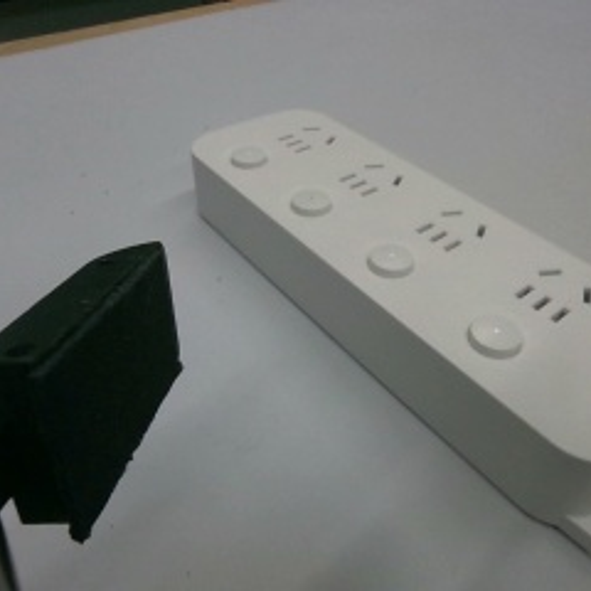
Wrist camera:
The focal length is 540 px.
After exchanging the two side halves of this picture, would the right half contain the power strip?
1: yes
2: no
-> 2
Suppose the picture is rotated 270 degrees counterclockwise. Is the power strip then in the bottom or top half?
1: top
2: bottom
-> 2
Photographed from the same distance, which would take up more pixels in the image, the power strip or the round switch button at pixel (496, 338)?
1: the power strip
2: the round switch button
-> 1
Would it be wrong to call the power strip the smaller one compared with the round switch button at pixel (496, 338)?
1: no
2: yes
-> 2
